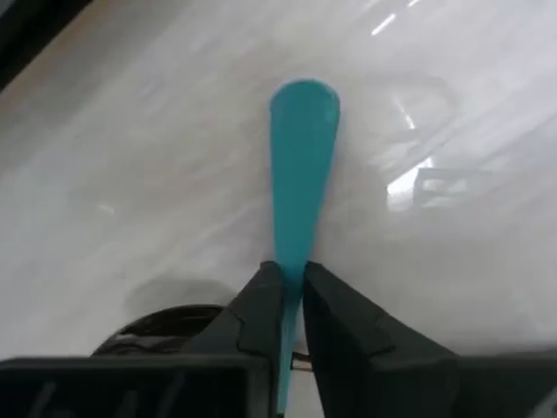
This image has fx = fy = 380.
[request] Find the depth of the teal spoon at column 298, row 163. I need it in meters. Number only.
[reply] 0.090
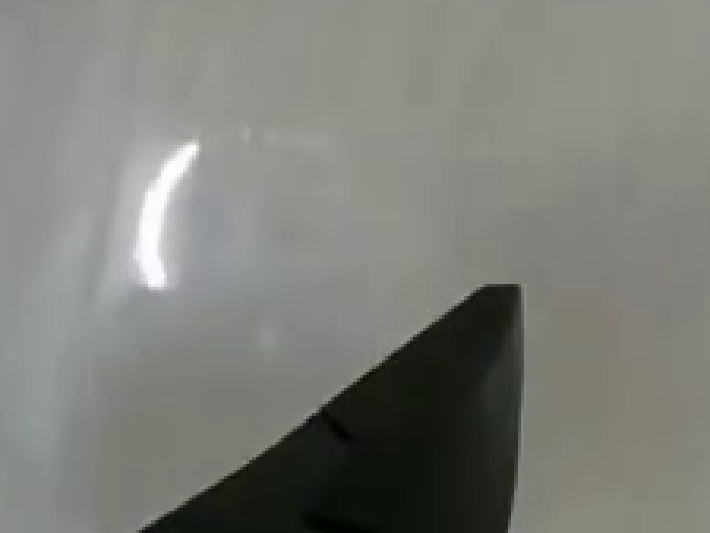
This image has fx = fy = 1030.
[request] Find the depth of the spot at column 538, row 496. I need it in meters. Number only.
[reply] 0.166
